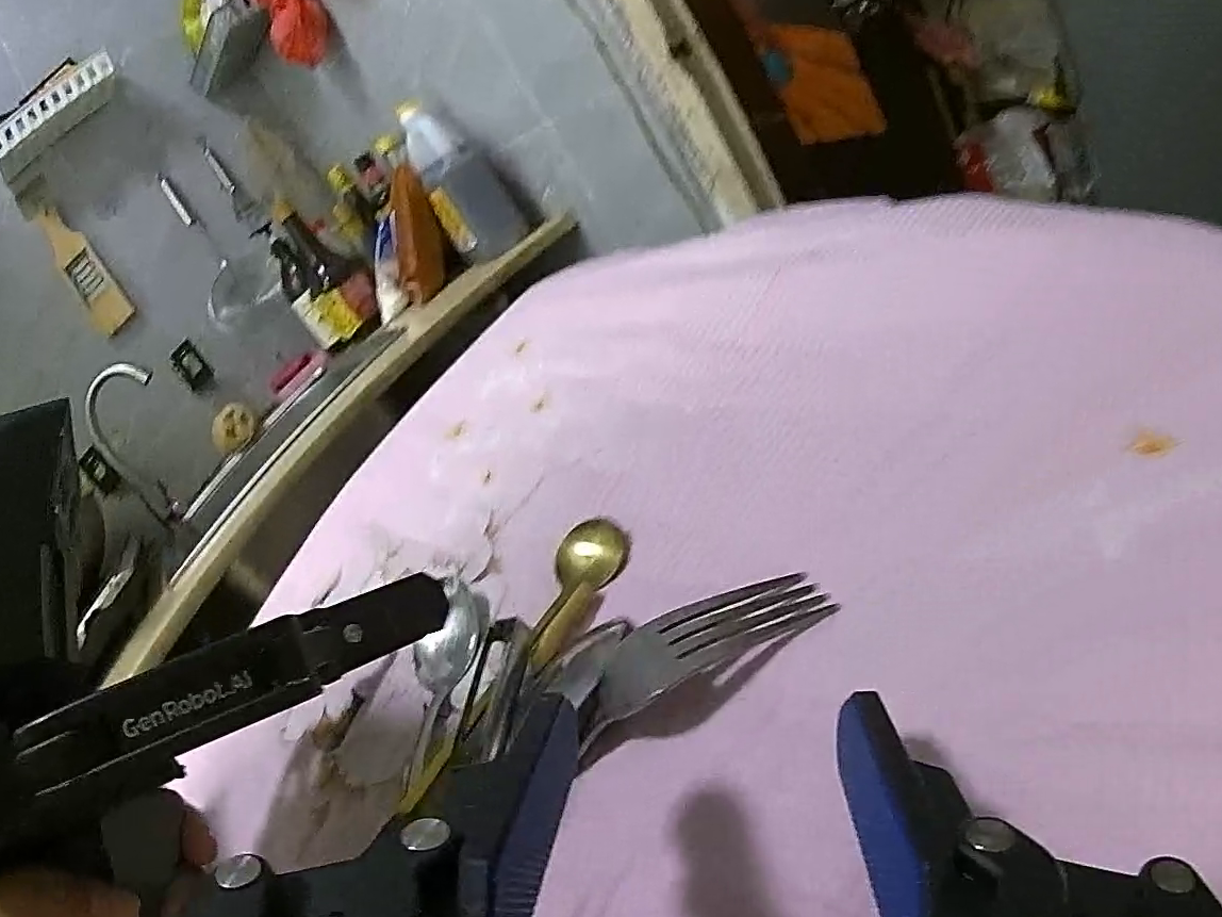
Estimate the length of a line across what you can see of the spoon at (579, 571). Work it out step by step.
Physical size ≈ 4.2 cm
Endpoints: (535, 628), (616, 524)
Size in the image = √((616 − 535)² + (628 − 524)²) = 132 px
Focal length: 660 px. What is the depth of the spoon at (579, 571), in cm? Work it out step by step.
Depth = focal length × physical size ÷ size in the image = 660 × 4.2 ÷ 132 = 21.0 cm
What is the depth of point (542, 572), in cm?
22.4
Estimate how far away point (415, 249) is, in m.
0.730
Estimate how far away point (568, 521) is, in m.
0.236
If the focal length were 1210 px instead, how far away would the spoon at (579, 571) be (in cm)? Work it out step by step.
Depth = focal length × physical size ÷ size in the image = 1210 × 4.2 ÷ 132 = 38.5 cm
